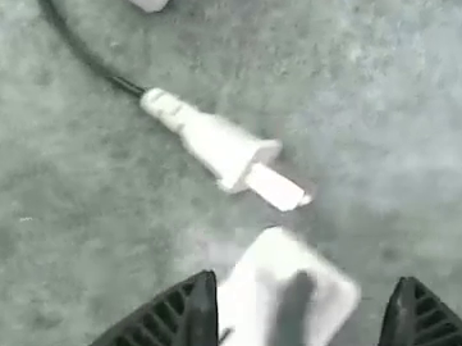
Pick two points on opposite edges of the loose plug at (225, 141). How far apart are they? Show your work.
Actual size: about 1.6 cm
Edge pixels: (212, 172), (234, 123)
Apparent size = sqrt((234 - 212)^2 + (172 - 123)^2) = 54 px
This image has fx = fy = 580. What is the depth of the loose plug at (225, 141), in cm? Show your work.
Depth = focal length * actual size / apparent size = 580 * 1.6 / 54 = 17.2 cm
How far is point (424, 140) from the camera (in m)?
0.171
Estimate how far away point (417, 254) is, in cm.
16.8
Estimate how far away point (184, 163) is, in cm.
18.0
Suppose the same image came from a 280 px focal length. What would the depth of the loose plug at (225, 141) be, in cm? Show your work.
Depth = focal length * actual size / apparent size = 280 * 1.6 / 54 = 8.3 cm
